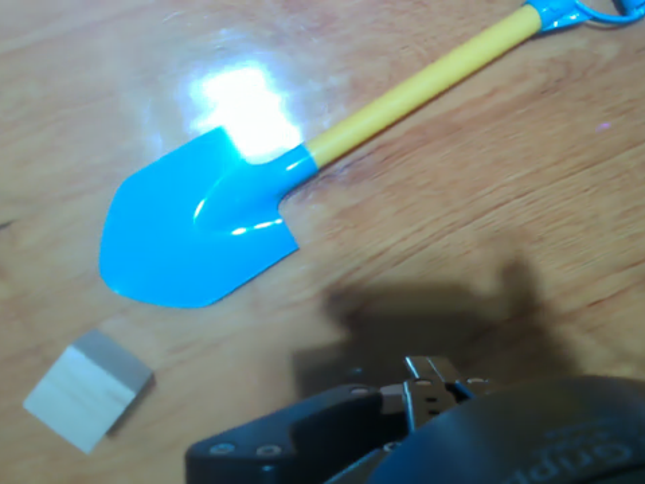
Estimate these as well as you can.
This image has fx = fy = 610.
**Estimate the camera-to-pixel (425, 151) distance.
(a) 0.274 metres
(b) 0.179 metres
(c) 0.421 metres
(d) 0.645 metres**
(c)

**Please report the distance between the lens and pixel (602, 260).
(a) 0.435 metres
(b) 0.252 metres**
(a)

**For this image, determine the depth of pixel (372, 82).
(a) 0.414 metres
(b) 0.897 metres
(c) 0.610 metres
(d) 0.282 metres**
(a)

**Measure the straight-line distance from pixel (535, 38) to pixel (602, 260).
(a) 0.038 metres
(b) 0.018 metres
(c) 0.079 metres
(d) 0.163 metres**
(d)

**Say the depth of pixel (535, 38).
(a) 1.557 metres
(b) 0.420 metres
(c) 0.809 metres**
(b)

